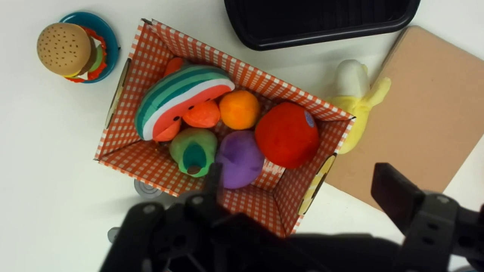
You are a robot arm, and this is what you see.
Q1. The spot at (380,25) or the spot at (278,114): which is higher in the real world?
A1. The one that's higher is the spot at (278,114).

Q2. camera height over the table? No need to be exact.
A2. The lens's height over the table is 41 cm.

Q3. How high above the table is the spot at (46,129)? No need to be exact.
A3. The spot at (46,129) is 0 cm above the table.

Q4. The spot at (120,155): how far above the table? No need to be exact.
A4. Measured up from the table, the spot at (120,155) is at 8 cm.

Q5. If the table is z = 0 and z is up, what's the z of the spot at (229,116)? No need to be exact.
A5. The spot at (229,116) is 5 cm above the table.

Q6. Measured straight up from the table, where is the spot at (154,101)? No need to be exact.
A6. The spot at (154,101) is 11 cm above the table.

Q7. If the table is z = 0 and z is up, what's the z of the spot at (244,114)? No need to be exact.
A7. Relative to the table, the height of the spot at (244,114) is 5 cm.

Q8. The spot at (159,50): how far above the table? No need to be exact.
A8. The spot at (159,50) is 6 cm above the table.

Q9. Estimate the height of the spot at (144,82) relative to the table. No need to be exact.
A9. Relative to the table, the height of the spot at (144,82) is 7 cm.

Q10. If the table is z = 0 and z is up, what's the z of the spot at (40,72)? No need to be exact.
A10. The spot at (40,72) is 0 cm above the table.

